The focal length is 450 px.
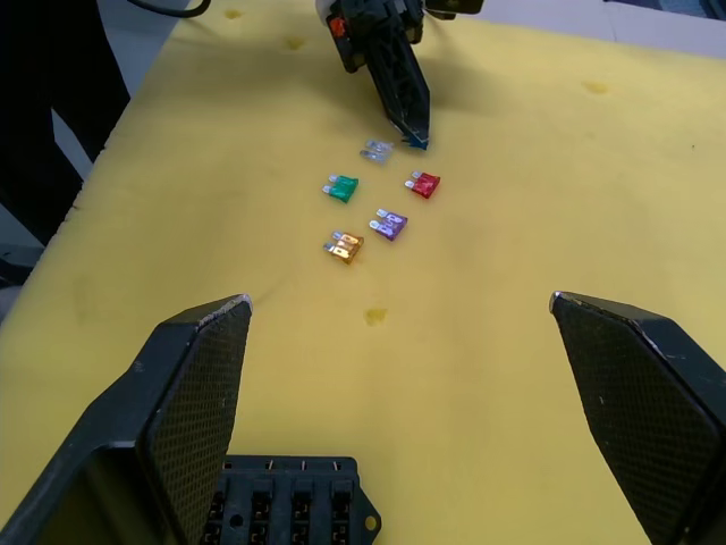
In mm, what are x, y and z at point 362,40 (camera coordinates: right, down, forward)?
(2, -151, 293)

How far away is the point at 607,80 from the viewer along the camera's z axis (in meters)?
0.379

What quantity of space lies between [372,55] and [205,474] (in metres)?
0.284

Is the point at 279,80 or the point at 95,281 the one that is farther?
the point at 279,80

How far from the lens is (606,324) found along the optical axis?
0.080 metres

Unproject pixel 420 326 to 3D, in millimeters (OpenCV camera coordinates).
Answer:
(33, 31, 238)

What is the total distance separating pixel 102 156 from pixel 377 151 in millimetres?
175

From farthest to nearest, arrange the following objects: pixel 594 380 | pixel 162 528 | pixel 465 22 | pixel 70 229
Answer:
pixel 465 22
pixel 70 229
pixel 594 380
pixel 162 528

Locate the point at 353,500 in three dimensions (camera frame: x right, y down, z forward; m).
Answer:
(-0.002, 0.090, 0.170)

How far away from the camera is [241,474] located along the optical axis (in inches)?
6.82

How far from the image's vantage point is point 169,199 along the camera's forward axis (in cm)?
26.3

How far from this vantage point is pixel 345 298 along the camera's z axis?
0.242 metres

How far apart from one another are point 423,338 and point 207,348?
172mm

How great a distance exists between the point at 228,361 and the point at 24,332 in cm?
18.9

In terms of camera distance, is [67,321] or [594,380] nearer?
[594,380]

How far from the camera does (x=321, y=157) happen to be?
291 millimetres

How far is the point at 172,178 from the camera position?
0.271m

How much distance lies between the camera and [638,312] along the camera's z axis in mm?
80

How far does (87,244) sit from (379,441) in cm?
18.9

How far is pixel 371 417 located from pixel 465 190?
0.159 meters

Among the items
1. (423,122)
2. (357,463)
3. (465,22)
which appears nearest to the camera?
(357,463)

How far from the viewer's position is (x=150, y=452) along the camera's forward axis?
0.057 meters

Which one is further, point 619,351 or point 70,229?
point 70,229
